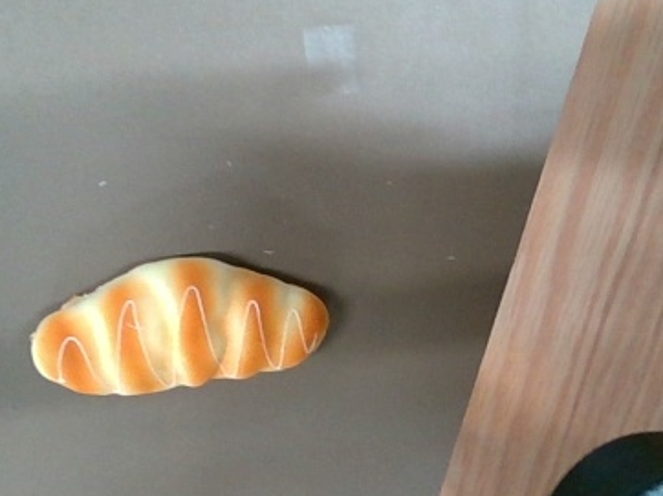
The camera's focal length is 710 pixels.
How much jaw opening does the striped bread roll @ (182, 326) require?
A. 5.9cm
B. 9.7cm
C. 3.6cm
A. 5.9cm
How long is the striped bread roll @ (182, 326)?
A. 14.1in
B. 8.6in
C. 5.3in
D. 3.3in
C. 5.3in
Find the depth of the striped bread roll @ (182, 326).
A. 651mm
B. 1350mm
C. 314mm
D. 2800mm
C. 314mm
